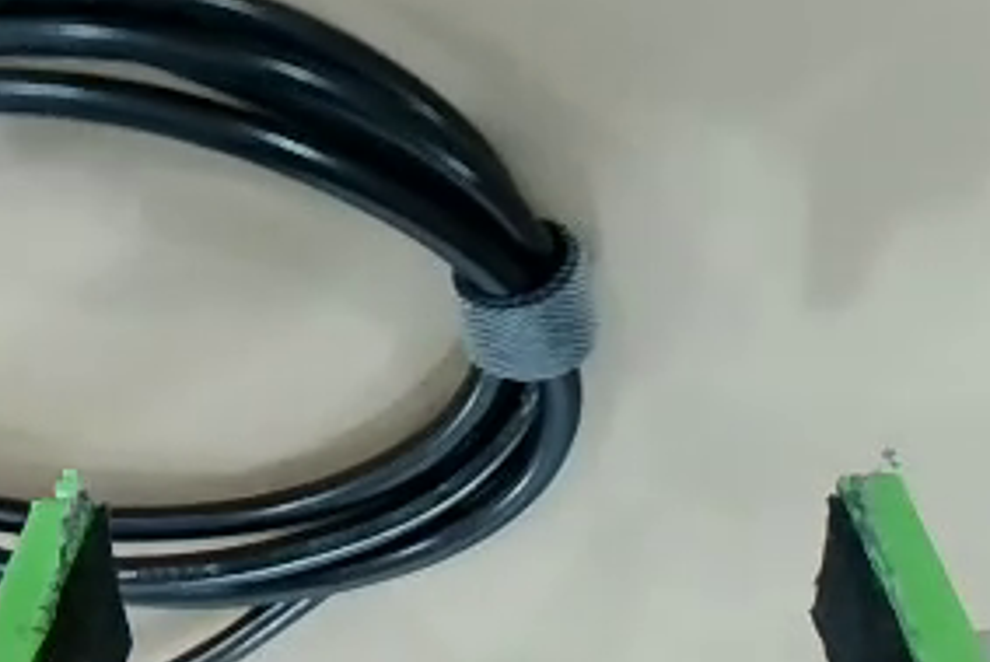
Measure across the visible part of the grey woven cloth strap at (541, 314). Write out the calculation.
Real size: about 1.9 cm
Opposite edges: (474, 364), (590, 279)
Size in pixels = sqrt((590 - 474)^2 + (364 - 279)^2) = 144 px
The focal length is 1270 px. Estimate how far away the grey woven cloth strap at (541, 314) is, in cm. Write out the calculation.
Depth = focal length * real size / size in pixels = 1270 * 1.9 / 144 = 16.8 cm
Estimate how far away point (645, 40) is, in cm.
16.5
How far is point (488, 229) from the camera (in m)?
0.159
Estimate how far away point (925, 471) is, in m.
0.191
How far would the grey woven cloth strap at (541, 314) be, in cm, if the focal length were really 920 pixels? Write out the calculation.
Depth = focal length * real size / size in pixels = 920 * 1.9 / 144 = 12.1 cm
